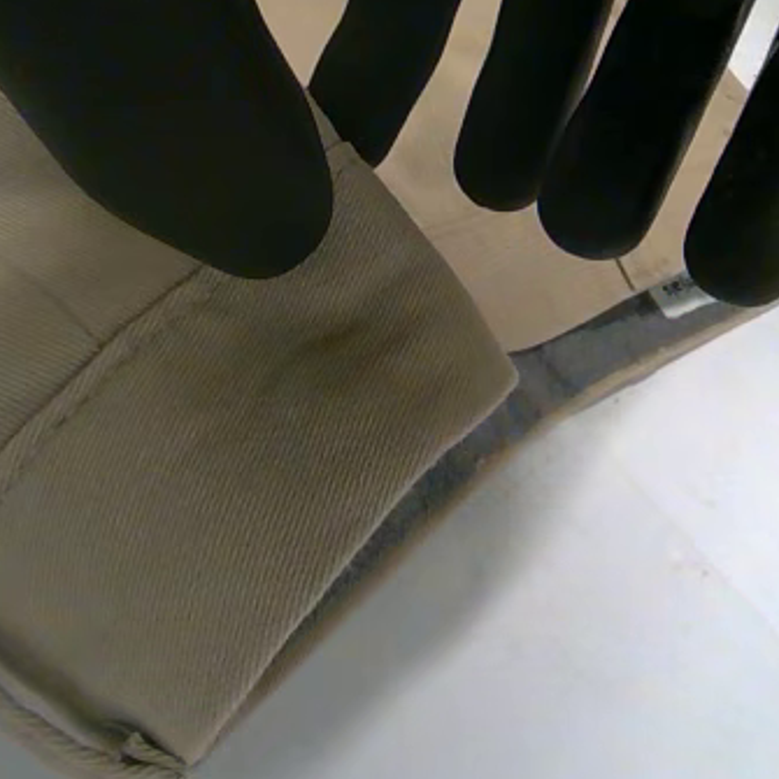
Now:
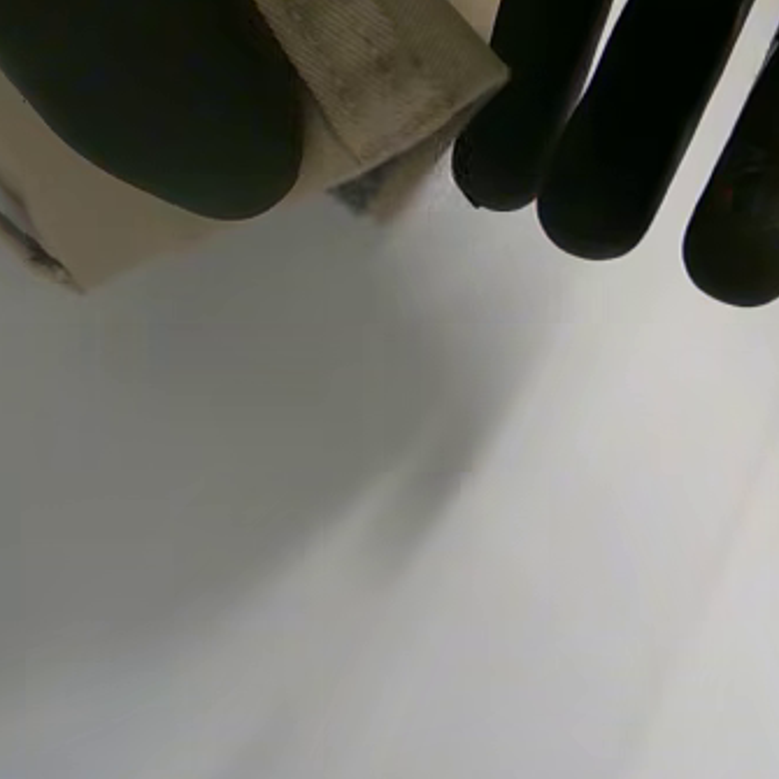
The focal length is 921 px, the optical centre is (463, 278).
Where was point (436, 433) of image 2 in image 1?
out of view
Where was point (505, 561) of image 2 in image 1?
out of view
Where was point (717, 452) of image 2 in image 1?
out of view
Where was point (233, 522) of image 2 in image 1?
out of view
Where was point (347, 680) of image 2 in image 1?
out of view
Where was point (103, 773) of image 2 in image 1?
out of view
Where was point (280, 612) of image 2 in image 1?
out of view
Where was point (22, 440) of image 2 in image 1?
out of view
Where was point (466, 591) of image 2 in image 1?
out of view
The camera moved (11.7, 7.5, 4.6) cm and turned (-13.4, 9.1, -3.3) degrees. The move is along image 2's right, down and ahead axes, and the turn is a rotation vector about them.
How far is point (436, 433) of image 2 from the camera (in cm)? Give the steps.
Same point in image 1: out of view, so can't triangulate
Depth ≈ 23.1 cm
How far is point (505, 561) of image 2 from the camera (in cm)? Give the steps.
Same point in image 1: out of view, so can't triangulate
Depth ≈ 23.5 cm
